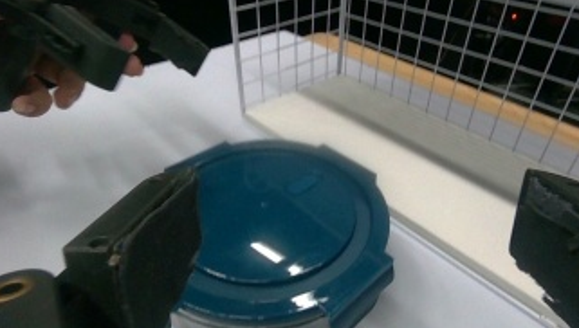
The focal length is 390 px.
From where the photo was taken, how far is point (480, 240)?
0.918 feet

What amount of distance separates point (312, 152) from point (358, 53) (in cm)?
37.3

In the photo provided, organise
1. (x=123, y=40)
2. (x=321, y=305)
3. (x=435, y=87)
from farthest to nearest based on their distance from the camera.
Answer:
(x=435, y=87)
(x=123, y=40)
(x=321, y=305)

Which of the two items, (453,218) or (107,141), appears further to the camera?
(107,141)

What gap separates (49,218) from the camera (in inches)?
12.83

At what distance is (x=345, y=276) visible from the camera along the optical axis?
192 mm

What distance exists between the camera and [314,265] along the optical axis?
19.6 cm

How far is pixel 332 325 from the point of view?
0.572 feet

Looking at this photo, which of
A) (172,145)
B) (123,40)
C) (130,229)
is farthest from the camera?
(172,145)

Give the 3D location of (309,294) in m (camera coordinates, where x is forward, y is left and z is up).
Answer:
(0.184, -0.010, -0.062)

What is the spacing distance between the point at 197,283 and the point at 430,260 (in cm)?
17.7

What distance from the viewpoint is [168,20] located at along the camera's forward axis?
0.922ft

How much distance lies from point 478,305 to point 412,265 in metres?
0.051

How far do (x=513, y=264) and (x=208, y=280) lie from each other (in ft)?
0.684

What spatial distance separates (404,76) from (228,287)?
42.2cm

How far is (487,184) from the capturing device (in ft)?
1.084

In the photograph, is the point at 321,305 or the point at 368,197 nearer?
the point at 321,305

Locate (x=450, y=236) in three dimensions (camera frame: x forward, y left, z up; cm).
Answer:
(28.4, -12.0, -5.5)

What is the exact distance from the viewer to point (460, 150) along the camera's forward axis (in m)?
0.373

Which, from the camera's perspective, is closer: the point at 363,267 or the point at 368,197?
the point at 363,267

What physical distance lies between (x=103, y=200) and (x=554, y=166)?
1.341 ft

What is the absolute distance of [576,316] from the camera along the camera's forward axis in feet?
0.233

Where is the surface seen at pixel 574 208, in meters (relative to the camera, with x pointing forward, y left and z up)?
(0.071, -0.055, -0.008)
